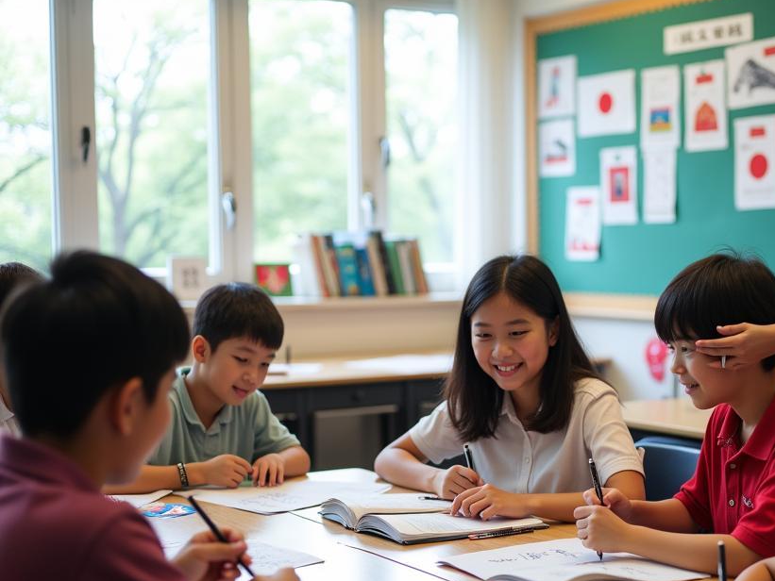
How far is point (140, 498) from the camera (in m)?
2.41
